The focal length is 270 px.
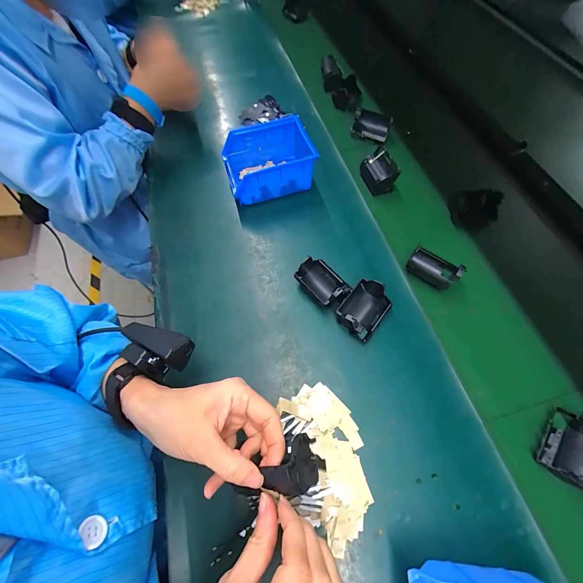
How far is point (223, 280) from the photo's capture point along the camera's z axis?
0.407 meters

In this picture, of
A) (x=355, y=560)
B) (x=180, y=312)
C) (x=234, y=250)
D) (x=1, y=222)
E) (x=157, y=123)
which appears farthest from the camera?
(x=1, y=222)

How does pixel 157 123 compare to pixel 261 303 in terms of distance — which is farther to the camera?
pixel 157 123

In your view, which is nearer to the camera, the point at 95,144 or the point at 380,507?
the point at 380,507

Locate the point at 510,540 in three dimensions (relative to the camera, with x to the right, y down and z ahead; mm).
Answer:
(216, 246, 269)

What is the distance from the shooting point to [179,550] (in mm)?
271

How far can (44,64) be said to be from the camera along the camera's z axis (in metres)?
0.402

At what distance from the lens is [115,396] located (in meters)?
0.247

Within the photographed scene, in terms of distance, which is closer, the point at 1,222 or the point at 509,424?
the point at 509,424

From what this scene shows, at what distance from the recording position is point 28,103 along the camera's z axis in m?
0.380

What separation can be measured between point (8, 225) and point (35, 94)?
147.4cm

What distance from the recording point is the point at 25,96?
0.379m

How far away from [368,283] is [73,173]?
0.464 meters

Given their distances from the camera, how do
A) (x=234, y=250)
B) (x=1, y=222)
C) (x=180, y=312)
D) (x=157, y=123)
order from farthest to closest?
1. (x=1, y=222)
2. (x=157, y=123)
3. (x=234, y=250)
4. (x=180, y=312)

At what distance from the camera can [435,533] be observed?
274mm

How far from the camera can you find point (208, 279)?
40.8 centimetres

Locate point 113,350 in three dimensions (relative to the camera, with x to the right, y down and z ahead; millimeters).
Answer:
(-182, 61, 279)

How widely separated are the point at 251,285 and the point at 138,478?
0.248m

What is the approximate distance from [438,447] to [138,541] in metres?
0.298

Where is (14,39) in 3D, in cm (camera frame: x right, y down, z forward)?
(-37.2, -33.8, 36.5)

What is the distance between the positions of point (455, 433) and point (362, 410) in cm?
10.2

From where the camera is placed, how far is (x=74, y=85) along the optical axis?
1.474 ft

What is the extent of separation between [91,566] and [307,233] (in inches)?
16.13
